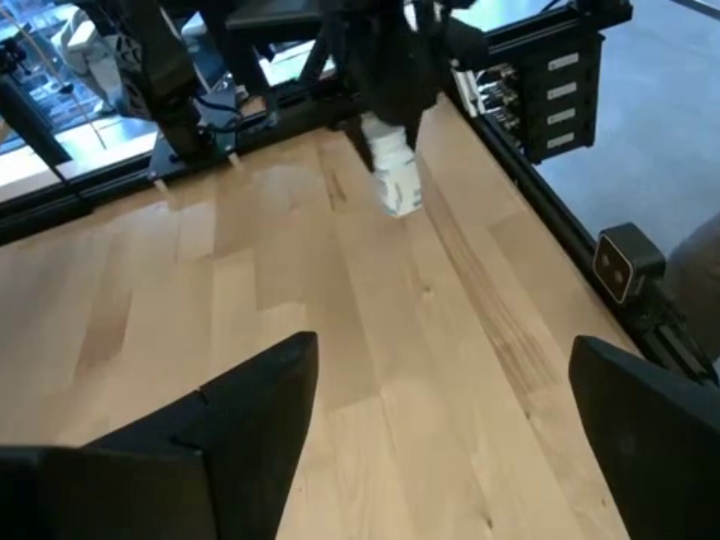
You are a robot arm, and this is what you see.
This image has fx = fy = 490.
- The bottle at (x=395, y=164) is on the left or the right of the end effector? Reply in plain English.
- To center on the bottle at (x=395, y=164), the arm must translate left.
- Estimate depth: the bottle at (x=395, y=164). Reply in plain English.
- The camera sees the bottle at (x=395, y=164) at a depth of 17.2 inches.
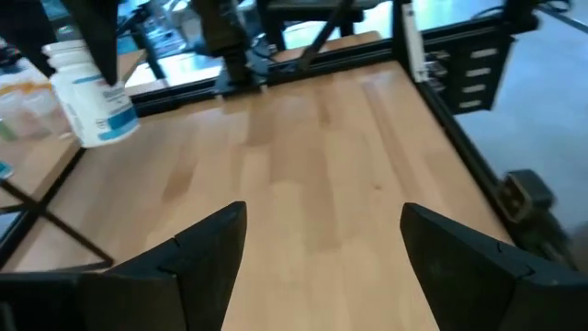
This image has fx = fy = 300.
- The bottle at (x=96, y=104) is on the left or the right of the end effector? Reply in plain English.
- To center on the bottle at (x=96, y=104), the arm must translate left.
- Estimate depth: the bottle at (x=96, y=104). Reply in plain English.
- The camera sees the bottle at (x=96, y=104) at a depth of 9.5 inches.
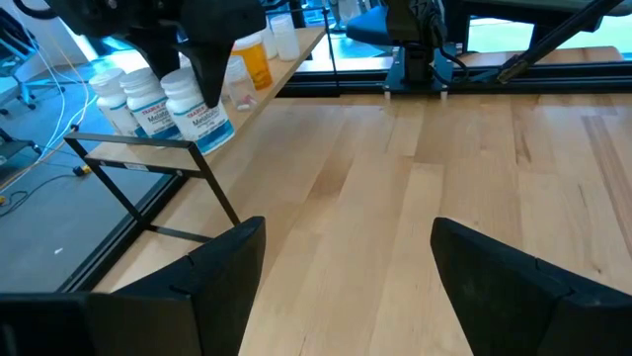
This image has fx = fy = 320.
- The orange bottle is on the left or the right of the end effector? Reply in plain English.
- To center on the orange bottle, the arm must translate left.
- Estimate depth: the orange bottle. Reply in plain English.
- The camera sees the orange bottle at a depth of 16.2 inches.
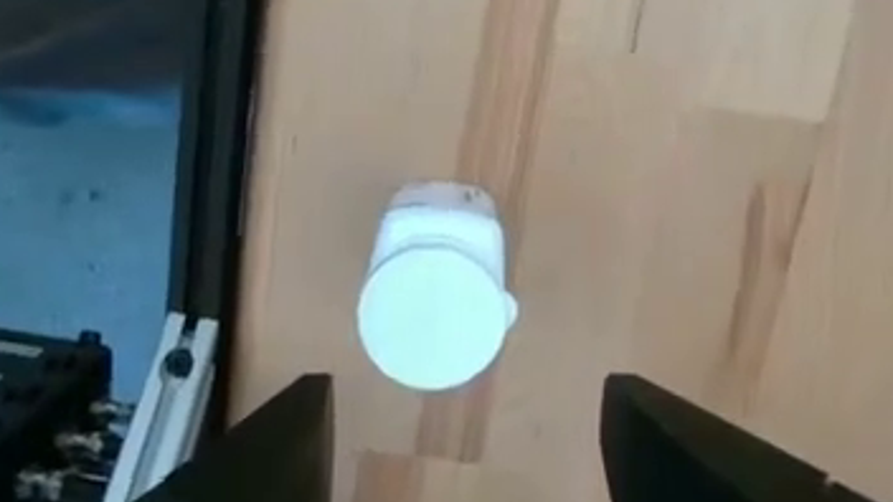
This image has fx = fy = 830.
- Estimate depth: the white bottle. Reply in plain English.
- The camera sees the white bottle at a depth of 8.5 inches.
